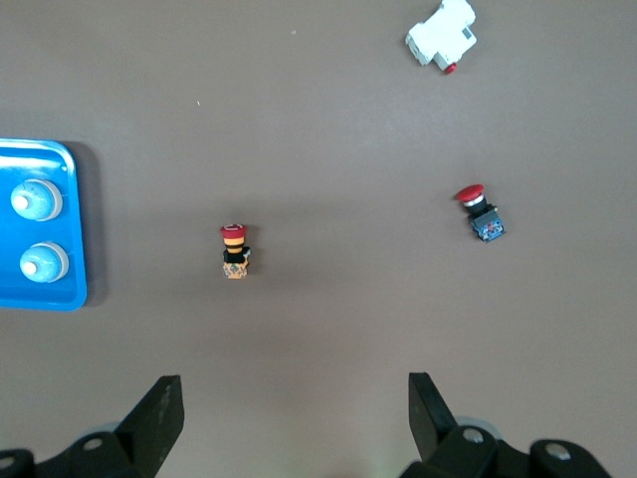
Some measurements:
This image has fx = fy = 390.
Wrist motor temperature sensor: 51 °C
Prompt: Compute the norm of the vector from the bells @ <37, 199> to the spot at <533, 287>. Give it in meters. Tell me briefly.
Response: roughly 0.755 m

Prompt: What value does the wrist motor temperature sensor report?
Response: The wrist motor temperature sensor reports 51 °C.

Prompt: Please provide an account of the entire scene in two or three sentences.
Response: A plain grey surface is viewed from above, with two black gripper fingers entering along the bottom edge. At the left is part of a blue tray bearing two light-blue and white rounded objects. Two small toy figures with red tops rest on the open surface, and a white object with a red part is visible near the top right.

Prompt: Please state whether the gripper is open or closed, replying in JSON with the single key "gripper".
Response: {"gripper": "open"}

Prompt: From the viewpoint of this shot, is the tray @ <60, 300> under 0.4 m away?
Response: no

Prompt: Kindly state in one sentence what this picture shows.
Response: The picture shows a robot gripper above a grey surface on which there are a blue tray holding two light-blue objects, two small toy figures and a white object.

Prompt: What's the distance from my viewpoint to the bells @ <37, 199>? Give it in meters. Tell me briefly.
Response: 0.564 m from the camera.

